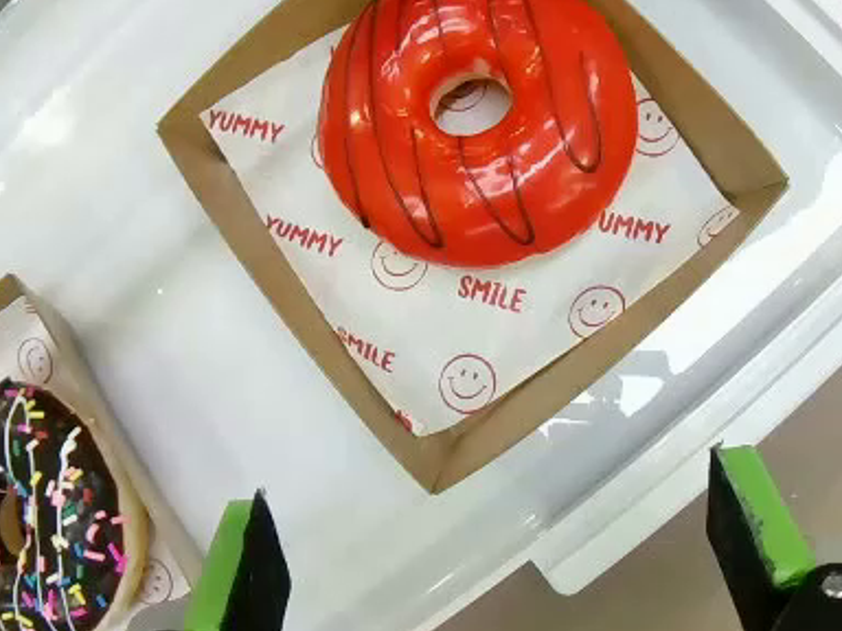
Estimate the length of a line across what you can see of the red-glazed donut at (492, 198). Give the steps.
Actual span ≈ 9.0 cm
Edges: (321, 117), (636, 117)
Span in the image = 636 - 321 = 315 px
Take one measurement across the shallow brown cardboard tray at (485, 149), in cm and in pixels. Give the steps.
Actual span ≈ 13.6 cm
Edges: (286, 324), (639, 15)
Span in the image = √((639 - 286)² + (324 - 15)²) = 469 px
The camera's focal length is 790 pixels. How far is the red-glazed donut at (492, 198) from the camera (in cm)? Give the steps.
Distance = focal length × actual span / span in the image = 790 × 9.0 / 315 = 22.6 cm
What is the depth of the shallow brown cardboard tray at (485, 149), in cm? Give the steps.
Distance = focal length × actual span / span in the image = 790 × 13.6 / 469 = 22.9 cm
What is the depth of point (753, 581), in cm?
10.5
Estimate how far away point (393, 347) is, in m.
0.24
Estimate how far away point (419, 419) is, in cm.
23.9
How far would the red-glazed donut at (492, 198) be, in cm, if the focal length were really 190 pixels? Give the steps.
Distance = focal length × actual span / span in the image = 190 × 9.0 / 315 = 5.4 cm
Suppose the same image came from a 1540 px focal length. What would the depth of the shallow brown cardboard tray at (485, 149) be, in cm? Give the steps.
Distance = focal length × actual span / span in the image = 1540 × 13.6 / 469 = 44.7 cm
